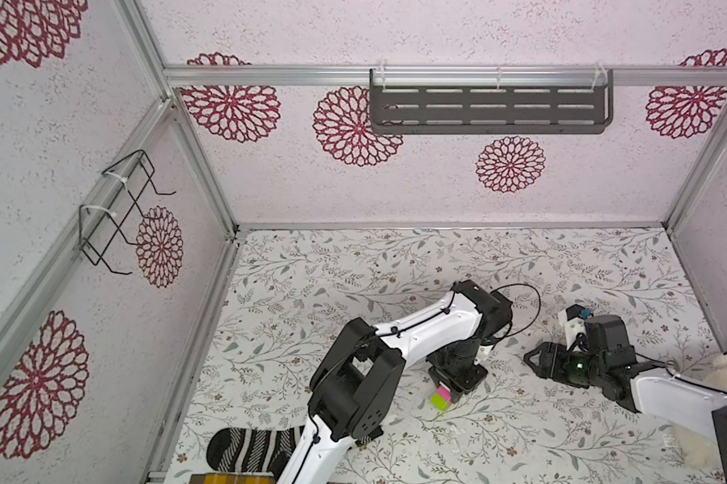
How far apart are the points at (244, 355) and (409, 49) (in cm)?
72.0
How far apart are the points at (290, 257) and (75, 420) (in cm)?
55.5
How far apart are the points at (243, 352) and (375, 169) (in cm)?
52.5
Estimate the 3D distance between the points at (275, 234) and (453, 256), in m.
0.47
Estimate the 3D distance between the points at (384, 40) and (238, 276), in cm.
64.3
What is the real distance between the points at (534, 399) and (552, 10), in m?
0.75
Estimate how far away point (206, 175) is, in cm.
112.3
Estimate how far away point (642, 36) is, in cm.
90.9
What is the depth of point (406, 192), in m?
1.20
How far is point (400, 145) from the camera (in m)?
1.10
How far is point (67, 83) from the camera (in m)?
0.72
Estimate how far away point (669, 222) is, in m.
1.26
